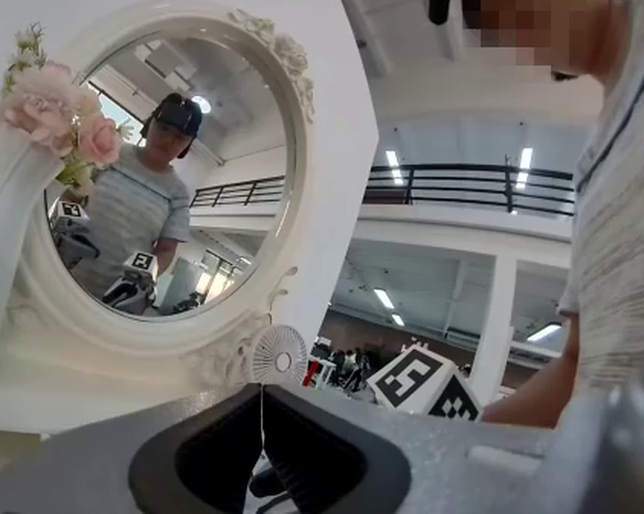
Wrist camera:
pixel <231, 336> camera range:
16.3 inches
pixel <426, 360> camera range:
7.4 inches
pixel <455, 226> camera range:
101.4 inches
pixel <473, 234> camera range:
96.5 inches
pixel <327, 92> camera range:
23.8 inches
